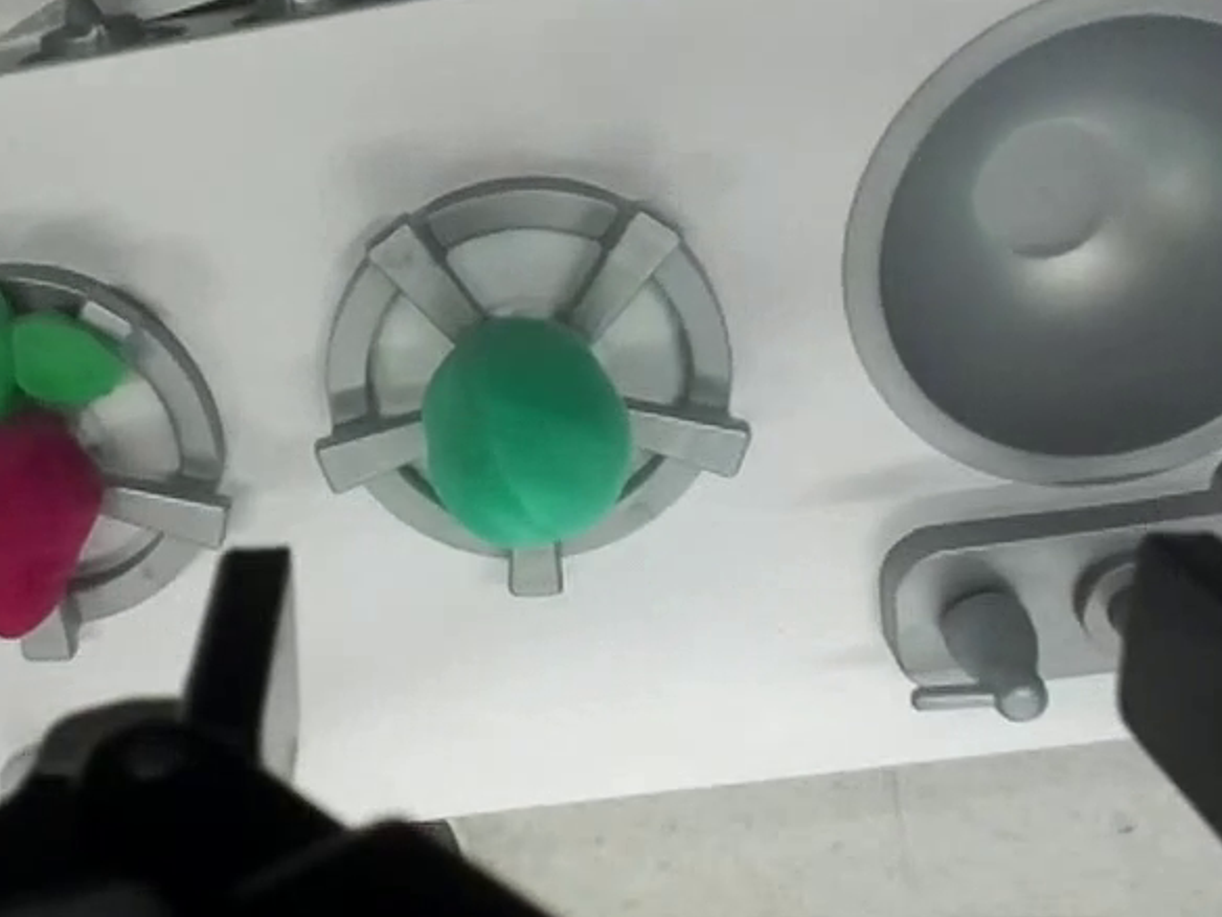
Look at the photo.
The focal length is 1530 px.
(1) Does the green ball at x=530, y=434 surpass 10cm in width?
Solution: No.
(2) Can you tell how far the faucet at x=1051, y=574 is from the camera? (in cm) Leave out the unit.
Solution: 50.7
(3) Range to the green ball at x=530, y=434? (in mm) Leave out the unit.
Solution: 440
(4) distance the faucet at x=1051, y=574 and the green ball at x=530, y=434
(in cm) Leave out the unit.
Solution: 19.3
